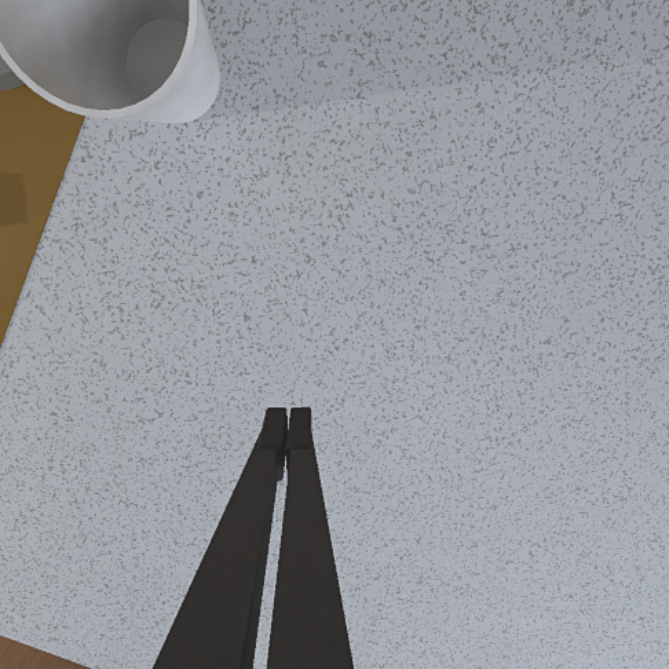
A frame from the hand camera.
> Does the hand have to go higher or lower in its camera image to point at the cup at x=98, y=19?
up
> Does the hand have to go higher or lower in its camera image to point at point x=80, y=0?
up
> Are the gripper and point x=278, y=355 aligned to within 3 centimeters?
no
